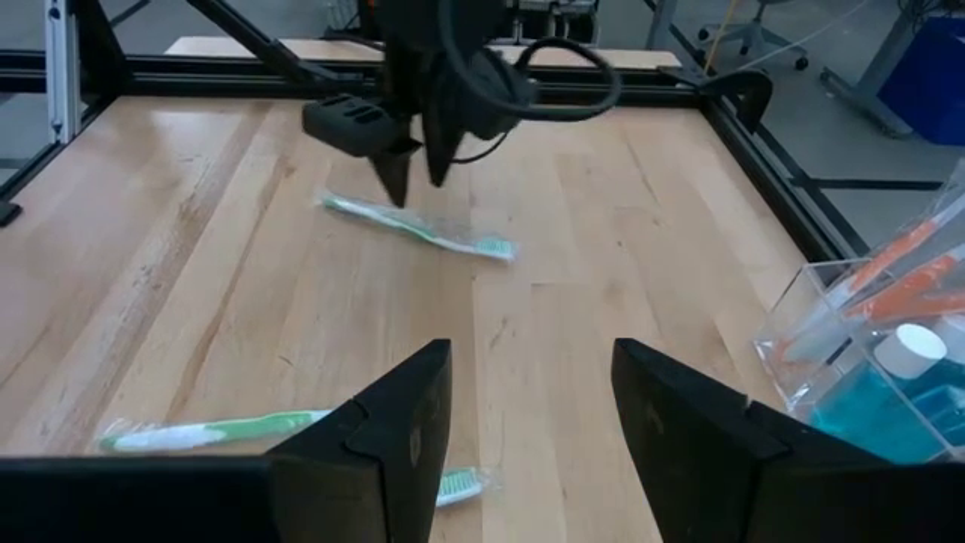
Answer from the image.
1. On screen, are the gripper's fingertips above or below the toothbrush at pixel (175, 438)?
Above.
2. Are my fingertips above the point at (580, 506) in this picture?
Yes.
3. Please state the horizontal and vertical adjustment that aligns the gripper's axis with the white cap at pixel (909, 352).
Right 20.8 cm, down 6.8 cm.
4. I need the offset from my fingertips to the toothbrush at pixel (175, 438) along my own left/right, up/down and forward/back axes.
Left 19.6 cm, down 13.7 cm, forward 13.9 cm.
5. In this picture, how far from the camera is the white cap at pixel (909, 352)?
24.7 cm.
